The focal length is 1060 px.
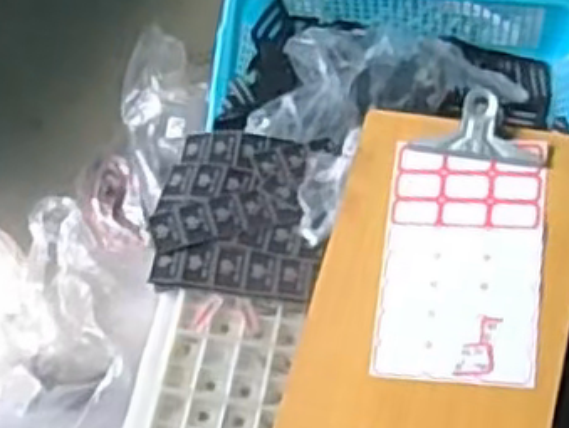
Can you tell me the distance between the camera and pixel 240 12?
1.131m

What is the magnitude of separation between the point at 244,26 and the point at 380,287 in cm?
42.2

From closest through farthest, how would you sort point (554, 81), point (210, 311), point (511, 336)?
point (511, 336) → point (210, 311) → point (554, 81)

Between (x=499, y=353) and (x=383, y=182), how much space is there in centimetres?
17.1

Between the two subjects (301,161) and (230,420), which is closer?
(230,420)

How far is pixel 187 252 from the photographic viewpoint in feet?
2.868

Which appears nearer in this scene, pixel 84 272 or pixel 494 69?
pixel 84 272

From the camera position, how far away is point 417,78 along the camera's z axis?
1127 millimetres

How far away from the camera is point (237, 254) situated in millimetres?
876

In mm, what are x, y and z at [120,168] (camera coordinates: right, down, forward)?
(-182, -50, 1178)

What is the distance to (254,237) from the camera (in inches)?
34.77

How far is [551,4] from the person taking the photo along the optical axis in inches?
43.13

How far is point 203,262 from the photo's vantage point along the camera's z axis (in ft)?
2.860

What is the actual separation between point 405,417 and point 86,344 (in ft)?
0.936

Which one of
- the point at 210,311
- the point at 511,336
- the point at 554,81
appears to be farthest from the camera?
the point at 554,81

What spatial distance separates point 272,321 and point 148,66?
0.469m

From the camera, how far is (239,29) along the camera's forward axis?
3.713 feet

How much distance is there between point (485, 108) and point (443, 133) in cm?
4.0

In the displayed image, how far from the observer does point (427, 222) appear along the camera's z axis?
0.838 m

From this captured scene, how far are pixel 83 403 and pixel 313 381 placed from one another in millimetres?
207

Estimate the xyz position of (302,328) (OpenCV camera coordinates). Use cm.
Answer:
(1.4, 8.9, 82.7)

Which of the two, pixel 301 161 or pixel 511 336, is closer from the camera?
pixel 511 336

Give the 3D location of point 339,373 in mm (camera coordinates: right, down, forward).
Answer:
(42, 120, 798)
